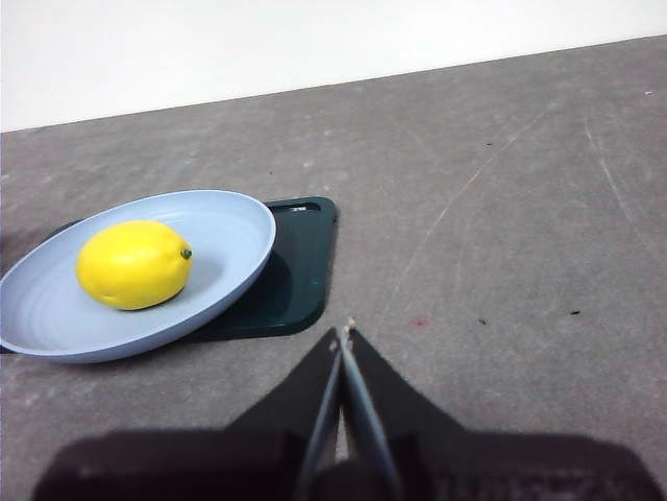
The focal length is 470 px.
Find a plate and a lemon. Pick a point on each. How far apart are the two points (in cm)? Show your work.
Plate: at (54, 323), depth ≈ 32.4 cm
Lemon: at (132, 265), depth ≈ 29.9 cm
Difference in the image plane ≈ 7.6 cm
Depth difference = 32.4 − 29.9 = 2.5 cm
Total distance = √(difference in the image plane² + depth difference²) = √(7.6² + 2.5²) = 8.0 cm
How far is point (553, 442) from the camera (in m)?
0.057
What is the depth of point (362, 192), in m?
0.432
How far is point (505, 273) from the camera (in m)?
0.310
